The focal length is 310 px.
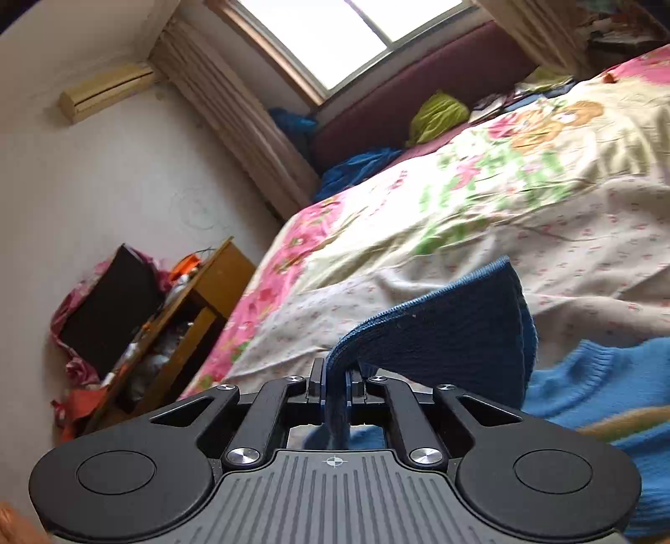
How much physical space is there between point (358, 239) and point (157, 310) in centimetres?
126.0

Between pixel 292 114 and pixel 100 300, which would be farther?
pixel 292 114

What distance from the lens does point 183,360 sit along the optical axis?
1.199m

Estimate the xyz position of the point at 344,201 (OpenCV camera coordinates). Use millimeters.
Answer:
(33, -330, 1142)

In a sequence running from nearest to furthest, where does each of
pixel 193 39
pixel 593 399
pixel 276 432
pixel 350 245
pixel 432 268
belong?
pixel 276 432 < pixel 593 399 < pixel 432 268 < pixel 350 245 < pixel 193 39

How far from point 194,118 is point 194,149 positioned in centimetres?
34.7

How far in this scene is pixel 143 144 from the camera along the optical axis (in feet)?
5.768

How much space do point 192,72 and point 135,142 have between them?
758mm

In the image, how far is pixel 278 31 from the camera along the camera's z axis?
1.795m

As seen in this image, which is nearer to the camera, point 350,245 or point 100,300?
point 350,245

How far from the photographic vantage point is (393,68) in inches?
66.12

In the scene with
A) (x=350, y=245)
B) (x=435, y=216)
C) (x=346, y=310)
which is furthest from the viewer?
(x=350, y=245)

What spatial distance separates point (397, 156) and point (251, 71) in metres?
1.403

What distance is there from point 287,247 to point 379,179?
425 millimetres

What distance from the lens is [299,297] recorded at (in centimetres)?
67.2

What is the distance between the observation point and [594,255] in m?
0.270

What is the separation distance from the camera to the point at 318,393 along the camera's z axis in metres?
0.098

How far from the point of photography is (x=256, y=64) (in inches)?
74.88

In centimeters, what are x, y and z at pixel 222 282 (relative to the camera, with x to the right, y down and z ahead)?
(-55.0, -3.1, 145.7)

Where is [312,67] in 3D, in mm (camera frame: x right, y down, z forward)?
(-179, -1719, 1971)

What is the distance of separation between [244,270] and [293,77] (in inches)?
60.03

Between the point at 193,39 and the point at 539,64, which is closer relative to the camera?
the point at 539,64

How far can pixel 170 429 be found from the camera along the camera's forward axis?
0.198 ft
